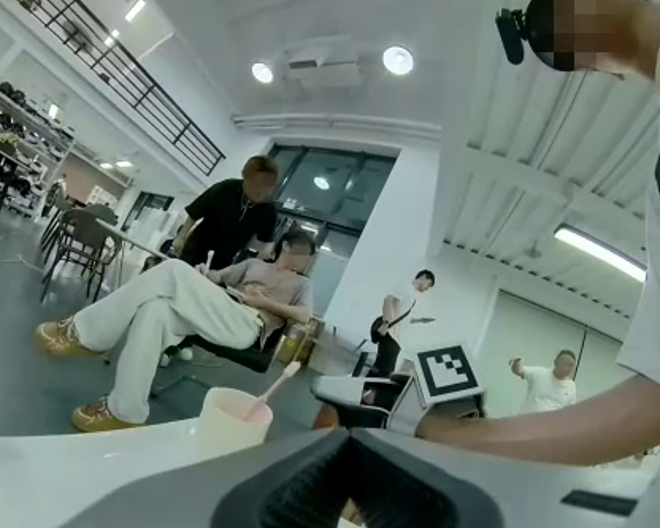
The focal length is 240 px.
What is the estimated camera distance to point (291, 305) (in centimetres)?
124.7

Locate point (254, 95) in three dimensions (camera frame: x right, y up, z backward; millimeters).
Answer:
(-1919, 4300, -5493)

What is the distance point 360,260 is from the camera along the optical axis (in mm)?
3888

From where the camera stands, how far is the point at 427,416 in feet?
0.629

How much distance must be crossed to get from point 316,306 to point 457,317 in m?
2.370

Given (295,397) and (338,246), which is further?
(338,246)

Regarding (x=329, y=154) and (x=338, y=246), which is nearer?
(x=338, y=246)

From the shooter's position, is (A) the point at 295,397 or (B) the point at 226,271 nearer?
(B) the point at 226,271

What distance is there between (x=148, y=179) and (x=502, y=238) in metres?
7.328

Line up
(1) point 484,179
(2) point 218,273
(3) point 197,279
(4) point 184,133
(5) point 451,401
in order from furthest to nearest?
1. (4) point 184,133
2. (1) point 484,179
3. (2) point 218,273
4. (3) point 197,279
5. (5) point 451,401

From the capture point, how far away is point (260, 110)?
5.819m

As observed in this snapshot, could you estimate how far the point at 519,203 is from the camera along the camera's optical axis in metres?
2.055

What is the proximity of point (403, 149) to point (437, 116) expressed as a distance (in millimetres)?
900

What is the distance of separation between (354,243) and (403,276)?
126.8 cm

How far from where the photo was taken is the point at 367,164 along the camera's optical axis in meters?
5.101

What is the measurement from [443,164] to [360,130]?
11.746ft

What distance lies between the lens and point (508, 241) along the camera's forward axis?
2666mm

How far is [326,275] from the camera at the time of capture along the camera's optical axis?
441.2cm

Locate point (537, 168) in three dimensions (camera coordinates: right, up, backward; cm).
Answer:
(172.5, 88.6, -160.0)

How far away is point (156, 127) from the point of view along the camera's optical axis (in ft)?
13.722

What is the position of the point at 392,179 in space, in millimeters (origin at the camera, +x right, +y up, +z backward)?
(1136, 1584, -4311)

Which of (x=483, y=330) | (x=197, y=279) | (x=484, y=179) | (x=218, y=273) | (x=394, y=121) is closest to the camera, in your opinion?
(x=197, y=279)

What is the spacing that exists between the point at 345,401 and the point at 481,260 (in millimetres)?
3874
